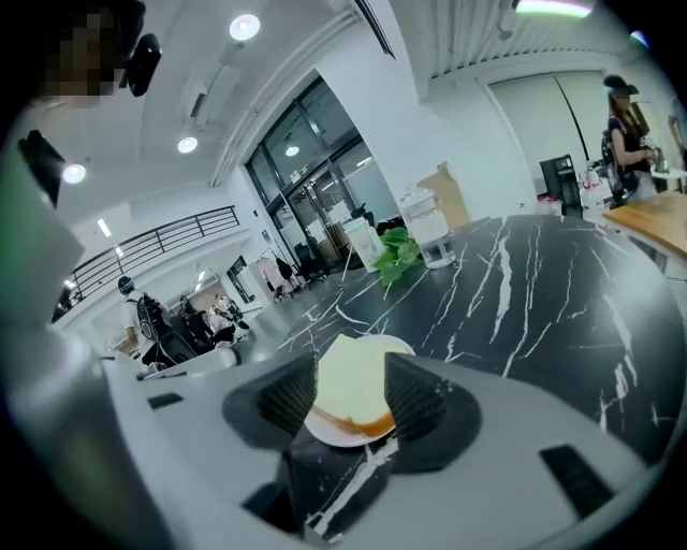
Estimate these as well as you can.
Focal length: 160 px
<question>Find the distance between the spot at column 325, row 364 and the camera. I need it in centimeters.</question>
<answer>About 22.8 cm</answer>
<question>What's the range from the camera to the spot at column 310, row 309 in centimeters?</question>
<answer>About 53.2 cm</answer>
<question>Give a pixel on the bread, and its distance along the optical axis in centimeters.</question>
<answer>column 351, row 384, 18.1 cm</answer>
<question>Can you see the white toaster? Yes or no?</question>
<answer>No</answer>
